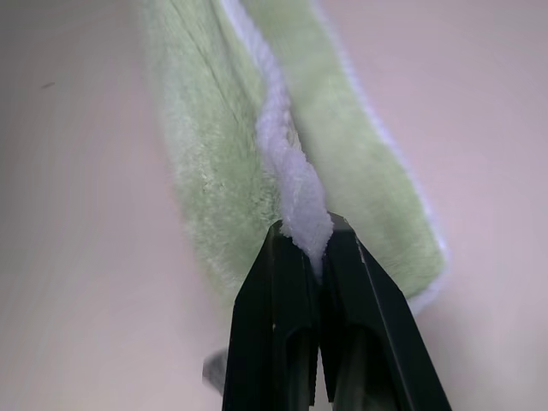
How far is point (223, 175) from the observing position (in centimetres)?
11.3

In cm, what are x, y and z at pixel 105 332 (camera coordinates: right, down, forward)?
(-6.3, 4.9, 12.9)

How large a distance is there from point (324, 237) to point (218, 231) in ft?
0.171

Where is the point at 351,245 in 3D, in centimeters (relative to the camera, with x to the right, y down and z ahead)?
(1.7, 0.8, 6.9)

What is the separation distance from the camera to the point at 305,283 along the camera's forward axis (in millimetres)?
63

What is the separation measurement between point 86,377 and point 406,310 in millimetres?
117

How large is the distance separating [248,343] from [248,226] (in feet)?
0.173

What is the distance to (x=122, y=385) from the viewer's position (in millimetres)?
121

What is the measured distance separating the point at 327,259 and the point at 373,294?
0.036ft

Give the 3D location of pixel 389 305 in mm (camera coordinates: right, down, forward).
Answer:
(22, 18, 63)

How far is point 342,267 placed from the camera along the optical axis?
6.5 centimetres

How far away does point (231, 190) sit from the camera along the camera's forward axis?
111 millimetres

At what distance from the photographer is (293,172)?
0.082 meters

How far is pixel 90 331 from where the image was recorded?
0.128 m

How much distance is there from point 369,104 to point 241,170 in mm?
144

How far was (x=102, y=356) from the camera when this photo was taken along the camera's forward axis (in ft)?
0.410

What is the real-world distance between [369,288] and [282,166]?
0.038m

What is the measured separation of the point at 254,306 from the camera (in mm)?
63
